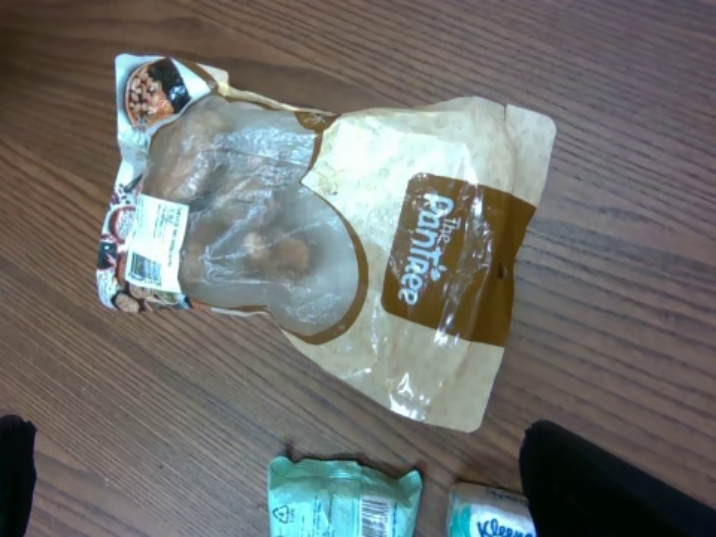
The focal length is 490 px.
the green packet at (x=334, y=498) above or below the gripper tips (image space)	below
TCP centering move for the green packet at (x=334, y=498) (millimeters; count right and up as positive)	(+23, -140)
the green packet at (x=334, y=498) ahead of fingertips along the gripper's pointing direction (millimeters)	103
